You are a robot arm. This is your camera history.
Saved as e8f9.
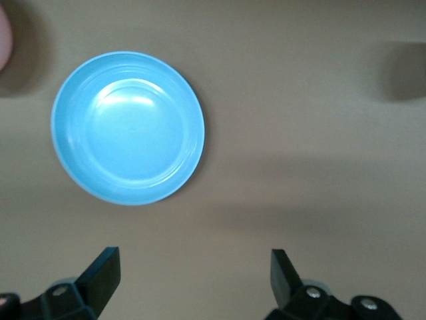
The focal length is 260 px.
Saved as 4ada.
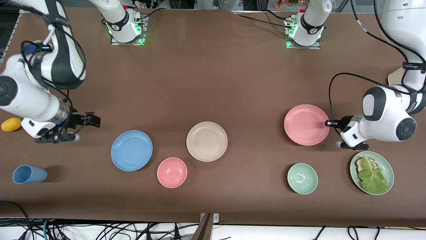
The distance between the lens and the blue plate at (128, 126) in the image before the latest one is 353mm.
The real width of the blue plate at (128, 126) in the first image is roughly 203mm.
